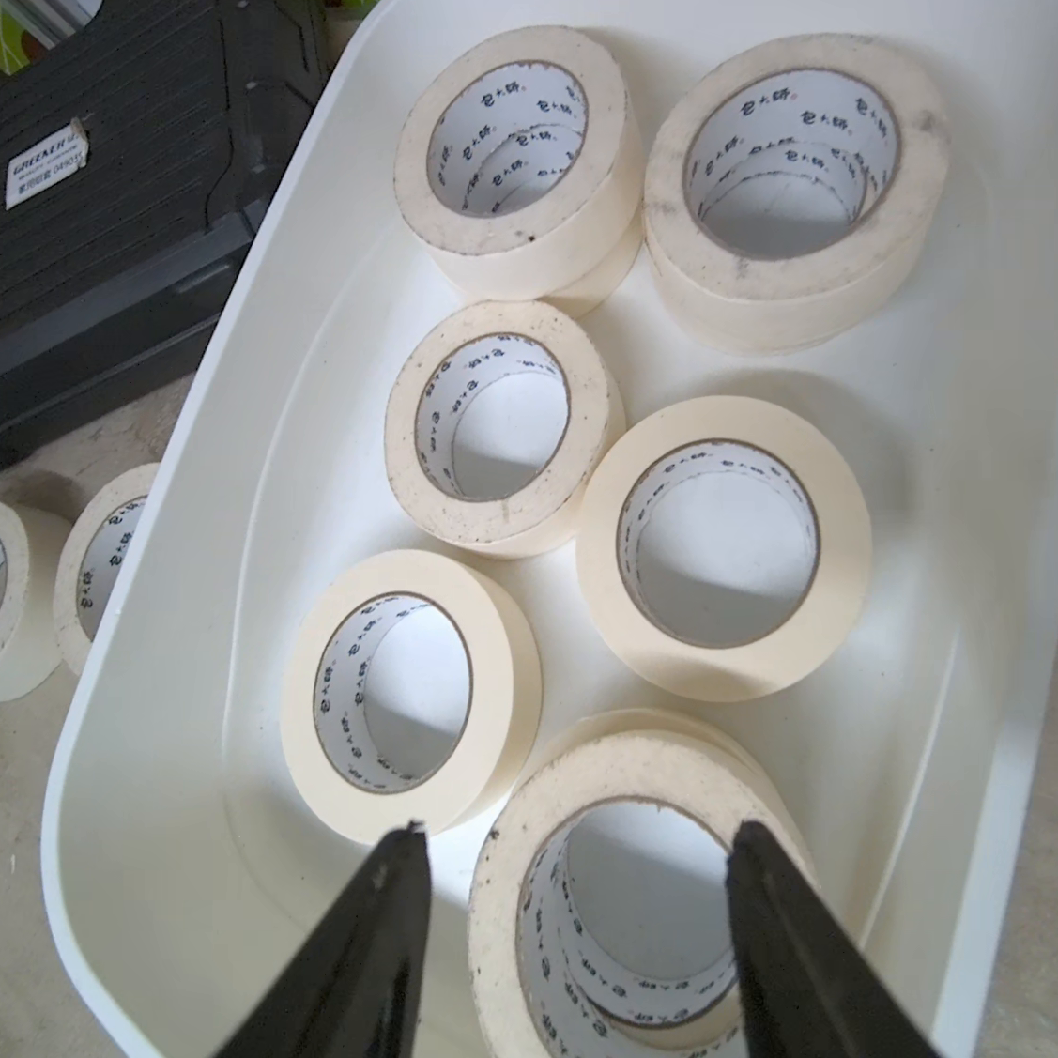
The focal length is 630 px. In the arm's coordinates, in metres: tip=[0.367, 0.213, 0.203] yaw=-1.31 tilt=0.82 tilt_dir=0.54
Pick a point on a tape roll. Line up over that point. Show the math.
Tape roll: pixel (802, 147)
Going straight down, the gripper lands at: (676, 790)
Offset right in the picture ≈ 0.067 m
Offset up in the picture ≈ 0.267 m
Picture right, in the arm's axes = (cos(yaw), sin(yaw)) = (cos(-1.31), sin(-1.31)) = (0.258, -0.966)
Picture up, in the arm's axes = (-sin(yaw), cos(yaw)) = (0.966, 0.258)
Move = offset right * picture right + offset up * picture up = 0.067 * (0.258, -0.966) + 0.267 * (0.966, 0.258) = (0.275, 0.004) m
Goal = tip + move = (0.367, 0.213) + (0.275, 0.004) = (0.642, 0.217) m
Distance to move = sqrt(0.275^2 + 0.004^2) = 0.275 m
Lined up before moving (within 0.02 m)? 0.275 >= 0.02, so no
